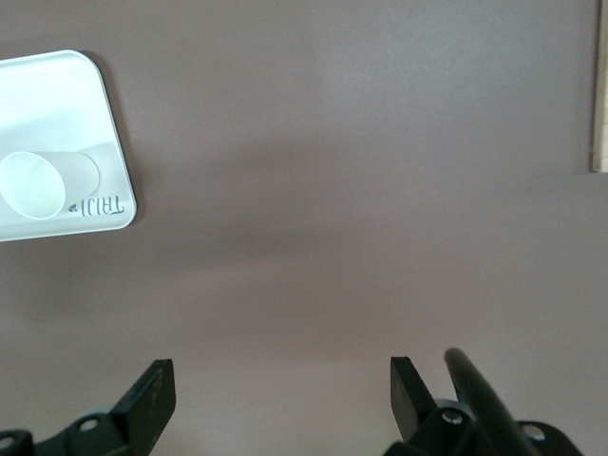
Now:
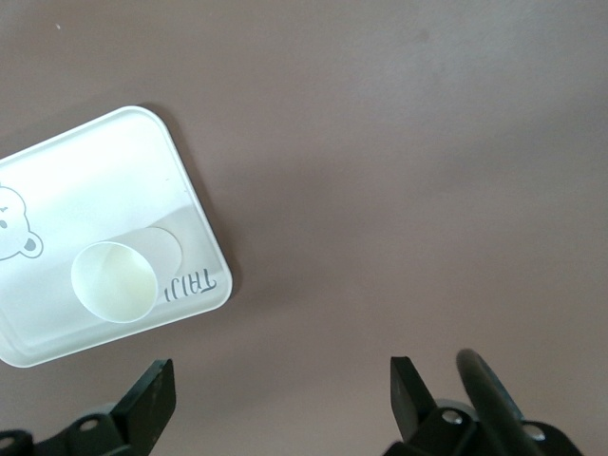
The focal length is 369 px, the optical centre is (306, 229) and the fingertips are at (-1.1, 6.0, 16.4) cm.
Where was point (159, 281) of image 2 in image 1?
[68, 193]
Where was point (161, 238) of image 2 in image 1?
[83, 163]
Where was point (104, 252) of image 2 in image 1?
[32, 162]
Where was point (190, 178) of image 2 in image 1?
[114, 120]
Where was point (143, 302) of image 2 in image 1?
[55, 207]
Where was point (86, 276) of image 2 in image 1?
[12, 177]
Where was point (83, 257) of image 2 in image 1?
[10, 161]
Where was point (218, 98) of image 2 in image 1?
[146, 60]
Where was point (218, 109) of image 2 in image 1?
[145, 70]
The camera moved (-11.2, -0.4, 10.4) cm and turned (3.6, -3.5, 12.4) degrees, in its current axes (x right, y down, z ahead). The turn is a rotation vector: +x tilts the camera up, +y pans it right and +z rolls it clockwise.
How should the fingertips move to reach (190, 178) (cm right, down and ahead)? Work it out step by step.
In image 1: (114, 120)
Lens distortion: small
Corrected for the turn = (114, 120) rotated by (-3.6, 3.5, -12.4) degrees = (128, 187)
Disparity in x = 128 - 190 = -62 px
Pixels from centre = 128 - 306 = -178 px
Depth = (focal length * move right - pixels from centre * move ahead) / disparity = (369 * (-11.2) - (-178) * 10.4) / (-62) = (-4132.8 - (-1851.2)) / (-62) = -2281.6 / (-62) = 36.8 cm
Right of the camera = (x - centre x) * depth / focal length = (190 - 306) * 36.8 / 369 = -11.6 cm
Down from the camera = (y - centre y) * depth / focal length = (178 - 229) * 36.8 / 369 = -5.1 cm
Offset = (right, down, depth) - fingertips = (-11.6, -5.1, 36.8) - (-1.1, 6.0, 16.4) = (-10.5, -11.1, 20.4) cm
Between the fingers? no
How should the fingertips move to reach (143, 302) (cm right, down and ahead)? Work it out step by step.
In image 1: (55, 207)
Lens distortion: small
Corrected for the turn = (55, 207) rotated by (-3.6, 3.5, -12.4) degrees = (89, 281)
Disparity in x = 89 - 143 = -54 px
Pixels from centre = 89 - 306 = -217 px
Depth = (focal length * move right - pixels from centre * move ahead) / disparity = (369 * (-11.2) - (-217) * 10.4) / (-54) = (-4132.8 - (-2256.8)) / (-54) = -1876 / (-54) = 34.7 cm
Right of the camera = (x - centre x) * depth / focal length = (143 - 306) * 34.7 / 369 = -15.3 cm
Down from the camera = (y - centre y) * depth / focal length = (302 - 229) * 34.7 / 369 = 6.9 cm
Offset = (right, down, depth) - fingertips = (-15.3, 6.9, 34.7) - (-1.1, 6.0, 16.4) = (-14.2, 0.9, 18.3) cm
Between the fingers? no
